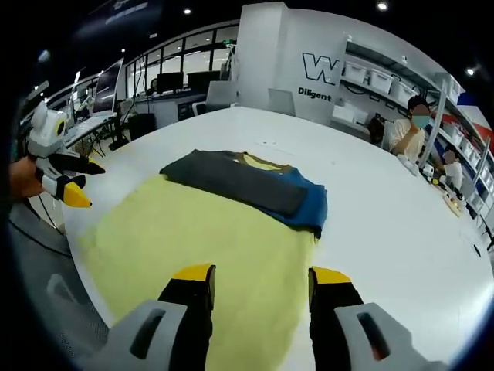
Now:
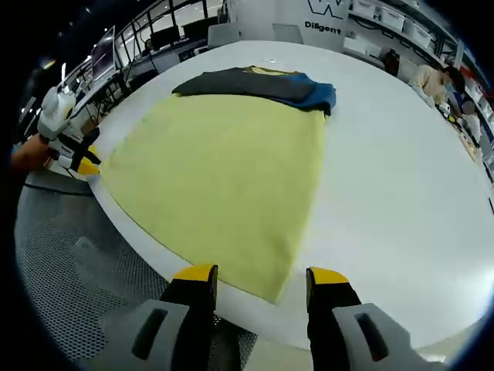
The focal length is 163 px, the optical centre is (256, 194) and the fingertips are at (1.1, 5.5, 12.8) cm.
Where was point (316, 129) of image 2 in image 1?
[305, 258]
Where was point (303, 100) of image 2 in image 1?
[294, 214]
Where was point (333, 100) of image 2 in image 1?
[325, 214]
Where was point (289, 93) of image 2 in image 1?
[280, 204]
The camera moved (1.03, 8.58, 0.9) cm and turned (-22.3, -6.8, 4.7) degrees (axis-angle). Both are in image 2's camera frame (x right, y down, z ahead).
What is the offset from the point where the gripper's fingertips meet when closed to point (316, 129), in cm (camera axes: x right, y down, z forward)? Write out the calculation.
Match in image 1: (305, 258)
Lens distortion: too large to triangulate
Depth by eye ≈ 19.8 cm
Right of the camera ≈ 8.1 cm
Down from the camera ≈ -8.7 cm
Offset = (right, down, depth) - fingertips = (8.1, -8.7, 19.8) - (1.1, 5.5, 12.8) = (7.0, -14.2, 7.0) cm
Would the fingertips close on that exact spot? no
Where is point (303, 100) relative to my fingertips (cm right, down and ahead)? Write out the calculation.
Match in image 1: (294, 214)
Lens distortion: too large to triangulate
Depth by eye ≈ 23.8 cm
Right of the camera ≈ 8.0 cm
Down from the camera ≈ -16.1 cm
Offset = (right, down, depth) - fingertips = (8.0, -16.1, 23.8) - (1.1, 5.5, 12.8) = (6.9, -21.6, 11.0) cm
Would the fingertips close on that exact spot? no
